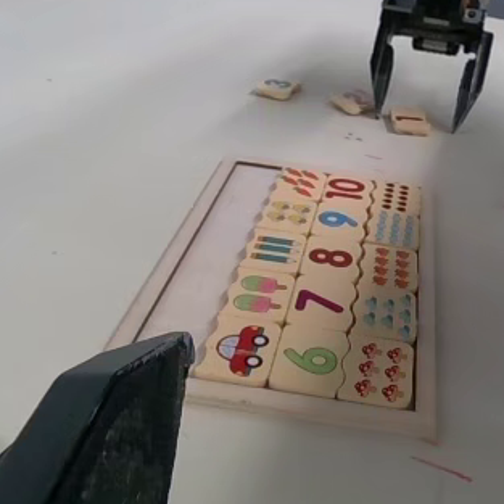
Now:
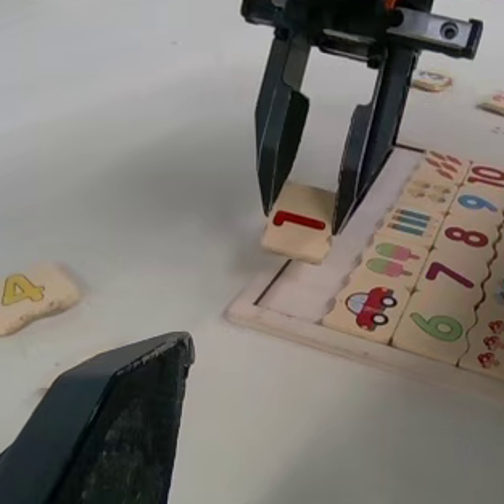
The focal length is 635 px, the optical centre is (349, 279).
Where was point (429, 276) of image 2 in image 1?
[298, 306]
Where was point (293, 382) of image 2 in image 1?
hidden
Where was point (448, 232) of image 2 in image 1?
[312, 255]
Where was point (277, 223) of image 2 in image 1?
moved
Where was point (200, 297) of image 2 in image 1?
[58, 365]
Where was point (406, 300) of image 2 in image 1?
[278, 336]
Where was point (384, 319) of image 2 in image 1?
[257, 361]
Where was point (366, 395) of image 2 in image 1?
[249, 446]
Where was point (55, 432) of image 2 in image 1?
on the gripper
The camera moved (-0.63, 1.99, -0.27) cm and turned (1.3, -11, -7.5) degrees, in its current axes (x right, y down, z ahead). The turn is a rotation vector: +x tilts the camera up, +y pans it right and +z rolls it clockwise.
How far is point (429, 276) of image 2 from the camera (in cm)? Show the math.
In image 1: (298, 306)
Lens distortion: small
Corrected for the turn = (298, 306) rotated by (-1.3, 11, 7.5) degrees = (416, 322)
Disparity in y = 322 - 276 = 46 px
Pixels from centre = 322 - 279 = 43 px
Depth = (focal length * move down - pixels from centre * move ahead) / disparity = (635 * 1.99 - 43 * (-0.27)) / 46 = (1263.65 - (-11.61)) / 46 = 1275.26 / 46 = 27.7 cm
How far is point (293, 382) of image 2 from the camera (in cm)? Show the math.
In image 1: hidden, so can't triangulate
Depth ~ 22.9 cm
